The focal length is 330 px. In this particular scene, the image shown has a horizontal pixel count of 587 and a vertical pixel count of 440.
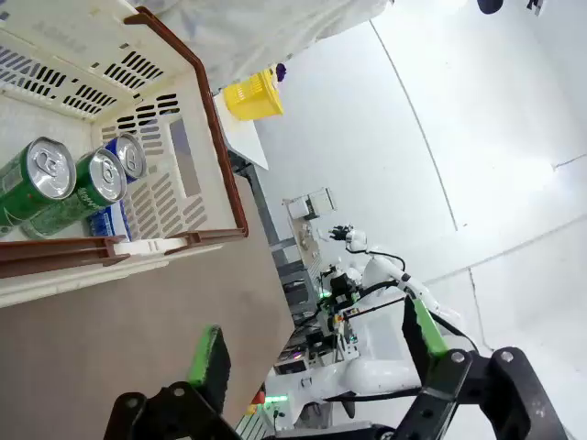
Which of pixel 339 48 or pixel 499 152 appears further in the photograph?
pixel 339 48

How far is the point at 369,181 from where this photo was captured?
462.5cm

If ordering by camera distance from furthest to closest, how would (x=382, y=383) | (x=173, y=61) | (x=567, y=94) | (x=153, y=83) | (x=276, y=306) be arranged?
(x=567, y=94) → (x=276, y=306) → (x=382, y=383) → (x=153, y=83) → (x=173, y=61)

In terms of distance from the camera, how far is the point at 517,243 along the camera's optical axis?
4.169 m

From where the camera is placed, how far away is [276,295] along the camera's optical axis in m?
1.128

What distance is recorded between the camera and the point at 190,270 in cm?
62.5

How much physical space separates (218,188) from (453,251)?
467.6 cm

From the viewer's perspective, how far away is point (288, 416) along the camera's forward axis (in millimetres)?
997

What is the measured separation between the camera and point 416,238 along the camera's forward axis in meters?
4.520

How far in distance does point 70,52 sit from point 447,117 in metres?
4.948

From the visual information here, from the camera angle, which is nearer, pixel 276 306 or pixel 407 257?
pixel 276 306

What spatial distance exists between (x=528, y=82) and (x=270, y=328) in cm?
540.0

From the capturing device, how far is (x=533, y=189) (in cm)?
407.5

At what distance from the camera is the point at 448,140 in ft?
14.255

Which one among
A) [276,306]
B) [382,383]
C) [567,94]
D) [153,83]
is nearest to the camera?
[153,83]

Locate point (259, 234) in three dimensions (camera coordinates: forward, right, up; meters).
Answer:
(1.166, -0.123, -0.031)

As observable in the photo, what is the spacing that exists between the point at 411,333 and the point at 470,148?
4.978 m

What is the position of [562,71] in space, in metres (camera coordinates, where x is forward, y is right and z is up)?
(3.697, 4.379, 2.519)

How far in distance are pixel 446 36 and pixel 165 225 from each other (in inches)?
214.43

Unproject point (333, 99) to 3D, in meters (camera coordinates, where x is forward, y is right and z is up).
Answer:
(4.675, 0.582, 1.867)

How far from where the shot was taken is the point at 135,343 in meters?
0.406

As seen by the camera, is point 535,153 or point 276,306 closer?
point 276,306

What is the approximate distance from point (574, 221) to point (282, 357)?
4.828m
